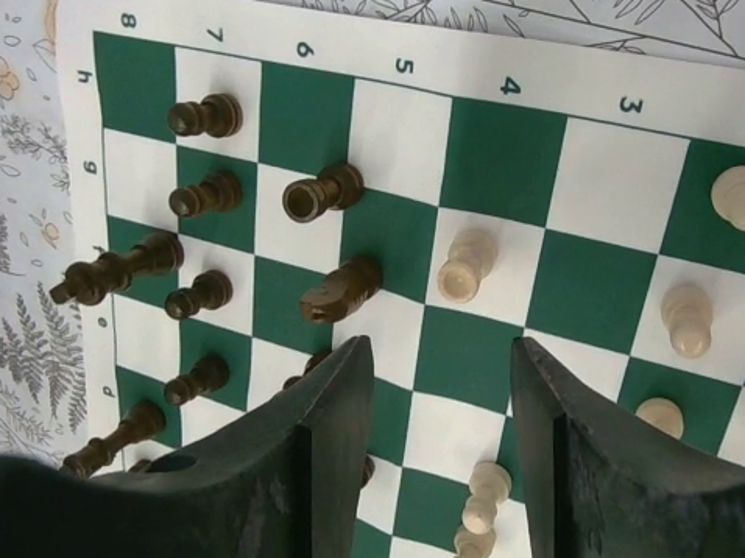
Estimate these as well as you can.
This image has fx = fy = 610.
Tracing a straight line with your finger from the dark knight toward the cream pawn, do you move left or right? right
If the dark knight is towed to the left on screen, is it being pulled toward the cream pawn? no
